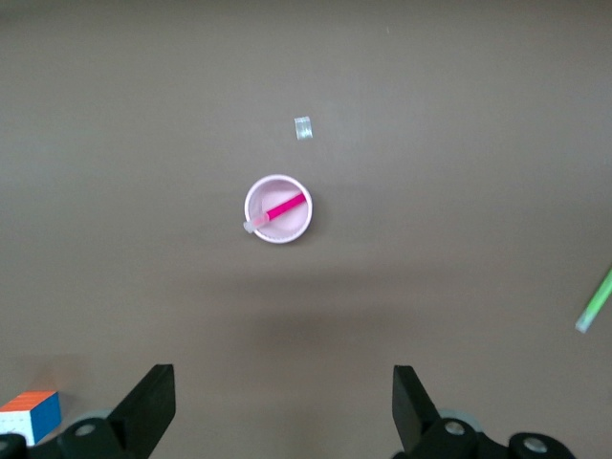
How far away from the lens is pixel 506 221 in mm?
576

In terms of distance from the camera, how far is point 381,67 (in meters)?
0.554

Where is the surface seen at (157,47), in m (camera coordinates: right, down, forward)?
(-0.233, -0.286, 0.564)

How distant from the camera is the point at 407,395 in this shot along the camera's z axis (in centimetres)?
12.6

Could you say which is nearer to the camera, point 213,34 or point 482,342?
point 213,34

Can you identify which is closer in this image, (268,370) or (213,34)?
(213,34)

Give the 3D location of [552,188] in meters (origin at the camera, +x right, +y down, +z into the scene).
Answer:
(0.375, -0.069, 0.567)

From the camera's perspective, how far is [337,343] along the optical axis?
0.614 m

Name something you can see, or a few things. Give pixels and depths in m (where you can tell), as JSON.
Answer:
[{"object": "pink cup", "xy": [298, 226]}, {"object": "pink marker", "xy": [284, 208], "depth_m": 0.550}, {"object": "coloured cube", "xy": [29, 413], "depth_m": 0.593}]

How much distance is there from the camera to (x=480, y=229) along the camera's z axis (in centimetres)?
58.0

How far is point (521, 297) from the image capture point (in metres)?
0.591

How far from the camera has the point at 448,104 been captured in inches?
21.92

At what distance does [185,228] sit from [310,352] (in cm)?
29.0

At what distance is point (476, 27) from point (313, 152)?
0.988ft

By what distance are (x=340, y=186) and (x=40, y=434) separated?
64.4 cm

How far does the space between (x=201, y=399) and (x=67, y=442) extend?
1.963 ft

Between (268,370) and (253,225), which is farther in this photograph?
(268,370)

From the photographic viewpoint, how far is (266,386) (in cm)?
62.9
